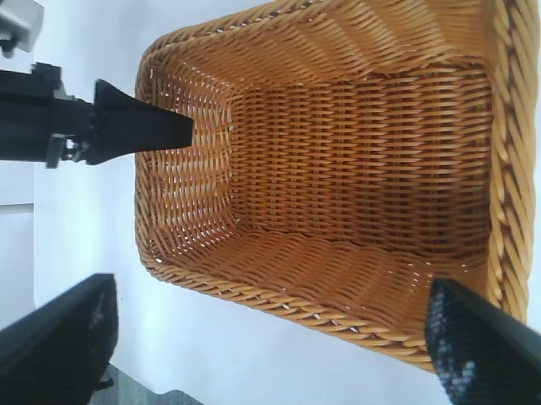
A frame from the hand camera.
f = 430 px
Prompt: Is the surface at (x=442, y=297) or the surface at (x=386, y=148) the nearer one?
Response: surface at (x=442, y=297)

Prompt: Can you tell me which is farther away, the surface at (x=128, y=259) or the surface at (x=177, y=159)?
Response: surface at (x=128, y=259)

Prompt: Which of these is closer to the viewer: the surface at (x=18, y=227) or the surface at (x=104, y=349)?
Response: surface at (x=104, y=349)

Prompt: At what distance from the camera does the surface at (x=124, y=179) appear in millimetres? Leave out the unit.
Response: 534

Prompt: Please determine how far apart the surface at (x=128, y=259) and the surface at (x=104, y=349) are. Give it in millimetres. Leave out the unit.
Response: 445

